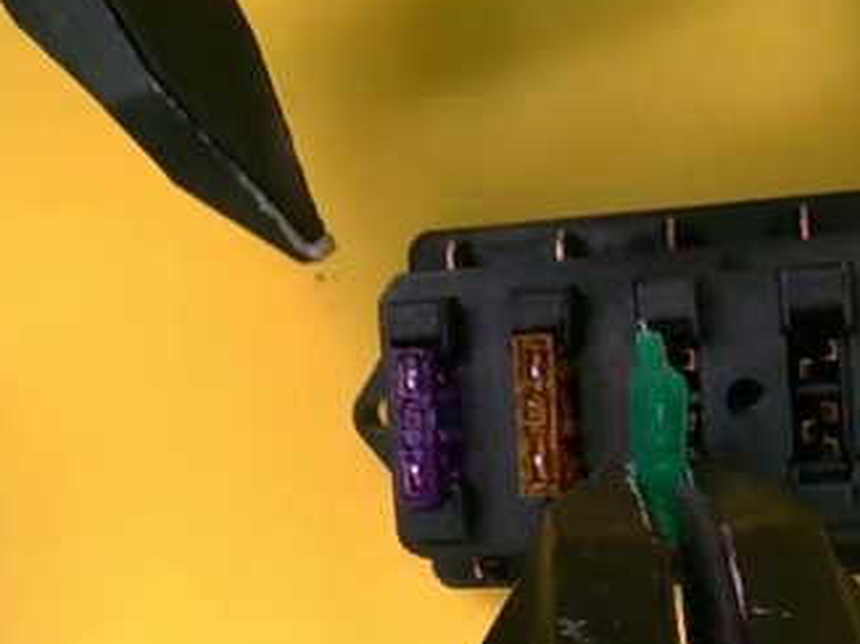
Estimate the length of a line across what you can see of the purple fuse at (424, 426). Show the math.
True size ≈ 1.9 cm
Opposite edges: (424, 347), (424, 508)
Size in the image = 508 − 347 = 161 px
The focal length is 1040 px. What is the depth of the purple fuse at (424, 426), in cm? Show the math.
Distance = focal length × true size ÷ size in the image = 1040 × 1.9 ÷ 161 = 12.3 cm
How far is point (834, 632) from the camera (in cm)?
6.9
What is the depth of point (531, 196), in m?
0.14
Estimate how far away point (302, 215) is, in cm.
11.8
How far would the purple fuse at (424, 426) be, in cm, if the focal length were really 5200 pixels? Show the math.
Distance = focal length × true size ÷ size in the image = 5200 × 1.9 ÷ 161 = 61.4 cm
